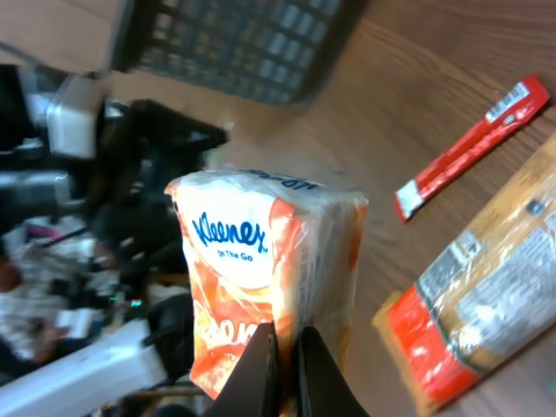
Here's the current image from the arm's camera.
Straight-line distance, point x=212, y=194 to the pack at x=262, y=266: 2.3 centimetres.
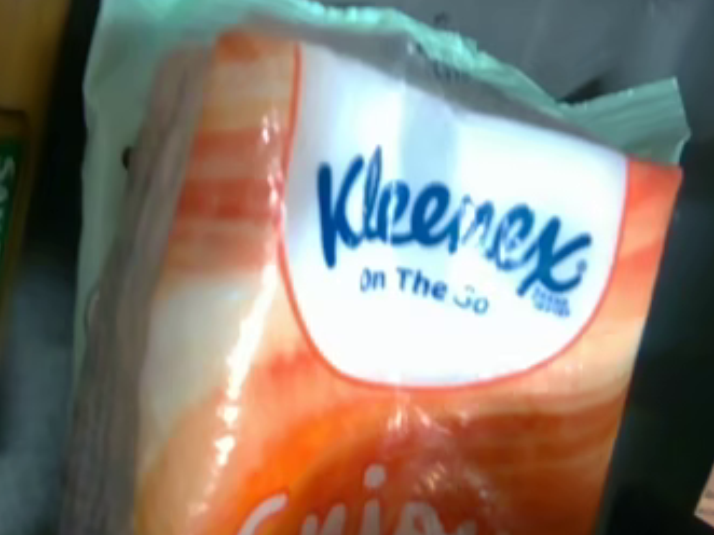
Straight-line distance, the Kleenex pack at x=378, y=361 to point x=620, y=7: 7.4 centimetres.
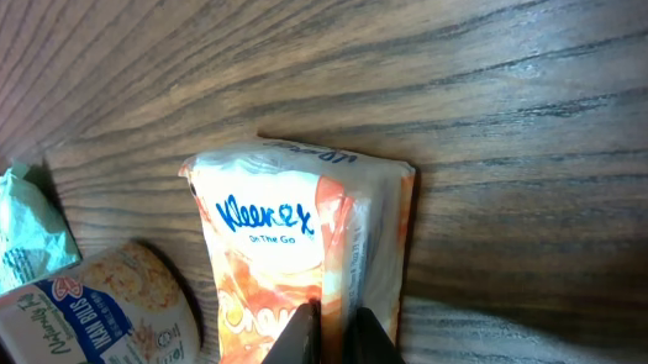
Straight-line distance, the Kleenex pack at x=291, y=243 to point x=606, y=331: 6.5 centimetres.
